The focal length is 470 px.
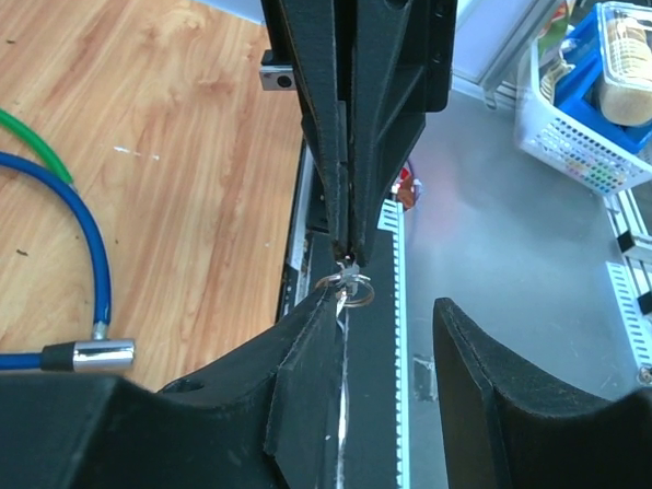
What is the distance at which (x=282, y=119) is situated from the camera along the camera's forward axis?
23.68 inches

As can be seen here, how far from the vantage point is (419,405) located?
45.2cm

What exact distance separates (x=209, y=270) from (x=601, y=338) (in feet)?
1.607

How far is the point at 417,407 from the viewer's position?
45.0 cm

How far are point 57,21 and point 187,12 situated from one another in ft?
0.508

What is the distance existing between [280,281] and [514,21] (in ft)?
1.860

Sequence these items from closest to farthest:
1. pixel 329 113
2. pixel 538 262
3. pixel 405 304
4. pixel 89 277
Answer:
pixel 329 113
pixel 89 277
pixel 405 304
pixel 538 262

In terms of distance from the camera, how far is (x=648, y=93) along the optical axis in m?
0.616

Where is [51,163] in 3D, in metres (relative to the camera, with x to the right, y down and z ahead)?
(-0.249, -0.074, 0.464)

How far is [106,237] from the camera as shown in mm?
450

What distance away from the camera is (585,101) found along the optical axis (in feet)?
2.287

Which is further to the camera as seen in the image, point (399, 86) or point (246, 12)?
point (246, 12)

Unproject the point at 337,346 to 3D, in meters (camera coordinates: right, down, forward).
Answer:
(0.012, 0.098, 0.458)

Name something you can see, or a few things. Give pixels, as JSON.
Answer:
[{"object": "key ring", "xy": [354, 288]}]

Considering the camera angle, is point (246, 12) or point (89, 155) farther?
point (246, 12)

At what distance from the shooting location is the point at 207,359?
41.9cm

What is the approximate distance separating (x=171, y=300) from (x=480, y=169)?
0.466 meters

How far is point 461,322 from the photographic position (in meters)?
0.107
